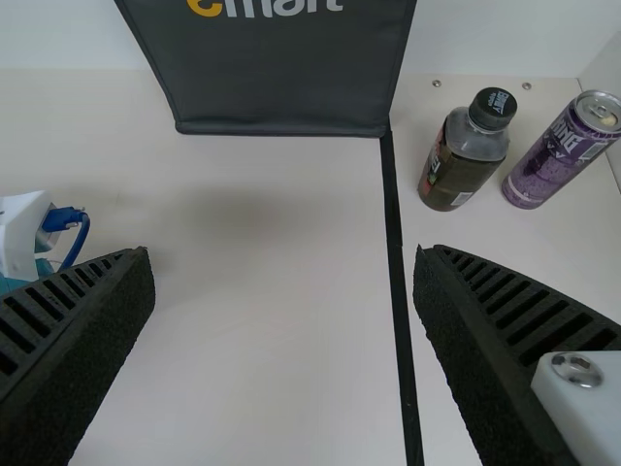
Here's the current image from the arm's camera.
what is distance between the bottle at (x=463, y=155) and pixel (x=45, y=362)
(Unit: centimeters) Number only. 39.3
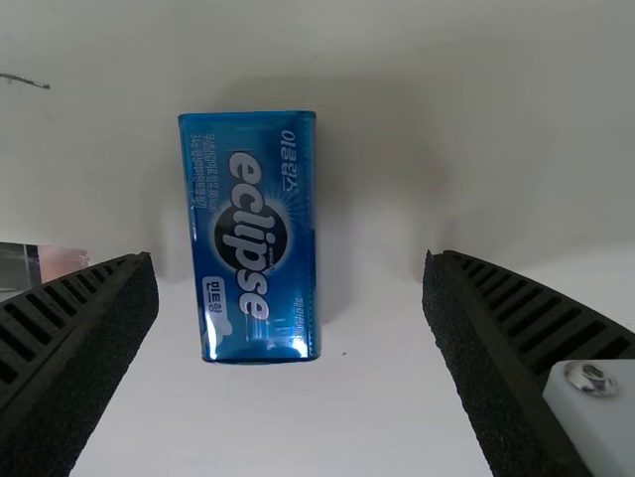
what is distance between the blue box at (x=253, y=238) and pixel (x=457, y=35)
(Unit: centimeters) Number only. 9.0
